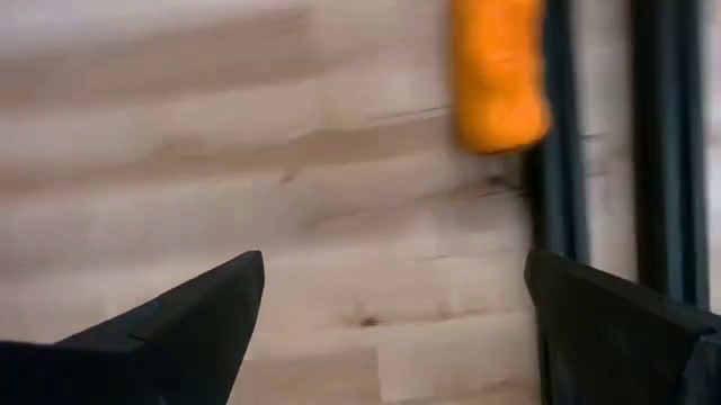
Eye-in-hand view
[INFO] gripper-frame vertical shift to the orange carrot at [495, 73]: 5.3 centimetres up.
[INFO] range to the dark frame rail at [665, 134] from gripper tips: 15.7 centimetres.
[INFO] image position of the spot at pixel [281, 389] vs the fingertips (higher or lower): Lower.
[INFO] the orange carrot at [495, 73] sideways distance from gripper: 4.5 centimetres right.
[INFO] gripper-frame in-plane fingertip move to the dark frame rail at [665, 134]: 13.2 centimetres right / 2.6 centimetres up.
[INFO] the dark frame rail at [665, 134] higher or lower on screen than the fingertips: Higher.
